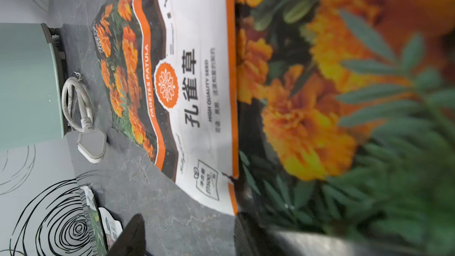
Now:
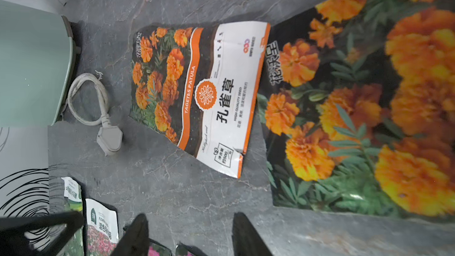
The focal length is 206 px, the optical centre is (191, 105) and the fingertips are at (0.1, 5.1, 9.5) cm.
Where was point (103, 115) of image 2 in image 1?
[83, 119]
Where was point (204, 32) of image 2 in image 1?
out of view
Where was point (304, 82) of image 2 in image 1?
out of view
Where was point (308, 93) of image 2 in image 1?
[280, 10]
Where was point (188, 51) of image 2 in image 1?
[137, 24]
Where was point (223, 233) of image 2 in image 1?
out of view
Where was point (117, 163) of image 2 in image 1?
[110, 168]
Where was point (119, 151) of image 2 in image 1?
[105, 156]
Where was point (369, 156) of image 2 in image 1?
[441, 111]
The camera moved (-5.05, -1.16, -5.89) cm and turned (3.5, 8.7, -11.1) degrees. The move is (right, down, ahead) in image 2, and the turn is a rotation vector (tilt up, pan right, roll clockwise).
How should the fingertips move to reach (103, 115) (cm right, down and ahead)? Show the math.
Same point in image 1: (83, 119)
Lens distortion: small
Without the rotation = (83, 119) rotated by (-3.5, -8.7, 11.1) degrees = (37, 107)
Shift in x = 37 - 103 = -66 px
Pixels from centre = 37 - 191 = -154 px
Depth = (focal length × move right - pixels from centre × move ahead) / shift = (206 × (-5.05) - (-154) × (-5.89)) / (-66) = (-1040.3 - 907.06) / (-66) = -1947.36 / (-66) = 29.5 cm
Right of the camera = (x - centre x) × depth / focal length = (103 - 191) × 29.5 / 206 = -12.6 cm
Down from the camera = (y - centre y) × depth / focal length = (115 - 105) × 29.5 / 206 = 1.4 cm
From the fingertips = (right, down, depth) - fingertips = (-12.6, 1.4, 29.5) - (0.1, 5.1, 9.5) = (-12.7, -3.7, 20.0) cm
Between the fingers? no
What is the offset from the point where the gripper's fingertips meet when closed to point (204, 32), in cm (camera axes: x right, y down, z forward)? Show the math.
Same point in image 1: out of view, so can't triangulate
Depth ≈ 17.9 cm
Right of the camera ≈ 1.2 cm
Down from the camera ≈ -5.9 cm
From the fingertips = (right, down, depth) - fingertips = (1.2, -5.9, 17.9) - (0.1, 5.1, 9.5) = (1.1, -11.0, 8.4) cm
Between the fingers? no
